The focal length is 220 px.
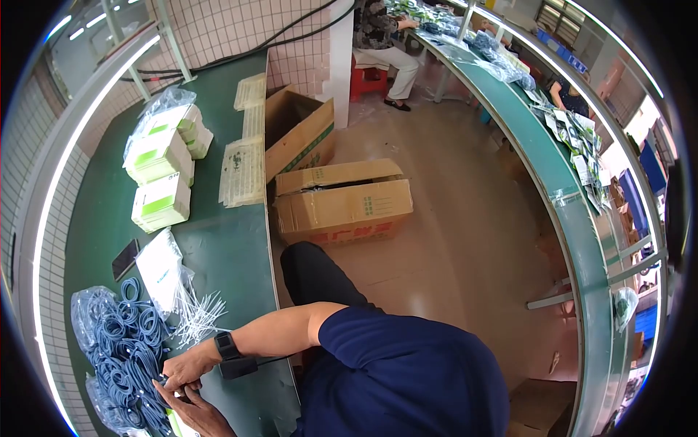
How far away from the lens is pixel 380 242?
51.29 inches

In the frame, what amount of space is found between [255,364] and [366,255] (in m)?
1.002

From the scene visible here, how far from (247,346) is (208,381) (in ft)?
0.759

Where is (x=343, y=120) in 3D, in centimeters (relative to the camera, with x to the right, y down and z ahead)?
(1.0, -71.4, 158.2)

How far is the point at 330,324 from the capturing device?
1.054 ft

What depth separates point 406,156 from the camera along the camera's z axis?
1.590 m

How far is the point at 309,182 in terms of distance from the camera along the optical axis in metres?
1.009

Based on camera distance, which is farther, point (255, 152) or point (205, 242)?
point (255, 152)

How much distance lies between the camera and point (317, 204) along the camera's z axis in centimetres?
95.4

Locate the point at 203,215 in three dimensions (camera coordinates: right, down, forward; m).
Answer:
(-0.369, -0.001, 0.513)

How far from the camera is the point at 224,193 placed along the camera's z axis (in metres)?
0.538

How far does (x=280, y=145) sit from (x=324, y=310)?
0.834m

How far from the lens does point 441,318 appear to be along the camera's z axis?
1.110 meters

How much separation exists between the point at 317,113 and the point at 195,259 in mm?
921

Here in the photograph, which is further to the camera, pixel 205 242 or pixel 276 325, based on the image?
pixel 205 242

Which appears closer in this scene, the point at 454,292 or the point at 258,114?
the point at 258,114

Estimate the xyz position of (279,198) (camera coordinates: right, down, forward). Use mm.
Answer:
(-268, -73, 933)

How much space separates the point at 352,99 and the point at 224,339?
6.585ft

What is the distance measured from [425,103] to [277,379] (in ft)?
7.552

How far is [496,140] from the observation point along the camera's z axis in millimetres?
1789

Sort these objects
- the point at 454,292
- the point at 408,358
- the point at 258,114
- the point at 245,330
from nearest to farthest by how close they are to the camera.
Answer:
the point at 408,358
the point at 245,330
the point at 258,114
the point at 454,292

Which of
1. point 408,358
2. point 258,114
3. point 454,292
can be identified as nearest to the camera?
point 408,358

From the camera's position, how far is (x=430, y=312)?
44.31 inches
